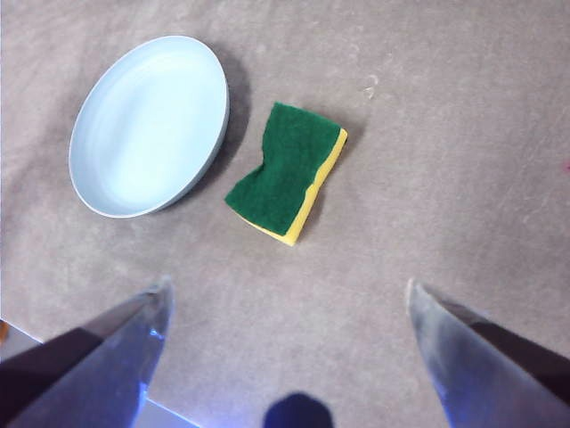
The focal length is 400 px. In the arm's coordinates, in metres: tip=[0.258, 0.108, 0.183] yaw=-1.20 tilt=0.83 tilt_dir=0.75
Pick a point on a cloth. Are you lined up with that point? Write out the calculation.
Cloth: at (287, 172)
Where the gripper would land, going straight down: (381, 337)
Gap right in the image: about -0.059 m
Gap up in the image: about 0.123 m
Image right, in the arm's axes = (cos(yaw), sin(yaw)) = (cos(-1.20), sin(-1.20)) = (0.362, -0.932)
Image up, in the arm's axes = (-sin(yaw), cos(yaw)) = (0.932, 0.362)
Move = gap right * image right + gap up * image up = -0.059 * (0.362, -0.932) + 0.123 * (0.932, 0.362) = (0.093, 0.100) m
Goal = tip + move = (0.258, 0.108) + (0.093, 0.100) = (0.351, 0.208) m
Distance to move = sqrt(0.093^2 + 0.100^2) = 0.137 m
Lined up (within 0.02 m)? 0.137 >= 0.02, so no
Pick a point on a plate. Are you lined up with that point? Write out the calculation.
Plate: at (150, 124)
Where the gripper would land, going straight down: (381, 337)
Gap right in the image: about -0.232 m
Gap up in the image: about 0.224 m
Image right, in the arm's axes = (cos(yaw), sin(yaw)) = (cos(-1.20), sin(-1.20)) = (0.362, -0.932)
Image up, in the arm's axes = (-sin(yaw), cos(yaw)) = (0.932, 0.362)
Move = gap right * image right + gap up * image up = -0.232 * (0.362, -0.932) + 0.224 * (0.932, 0.362) = (0.125, 0.297) m
Goal = tip + move = (0.258, 0.108) + (0.125, 0.297) = (0.383, 0.405) m
Distance to move = sqrt(0.125^2 + 0.297^2) = 0.322 m
Lined up (within 0.02 m)? 0.322 >= 0.02, so no
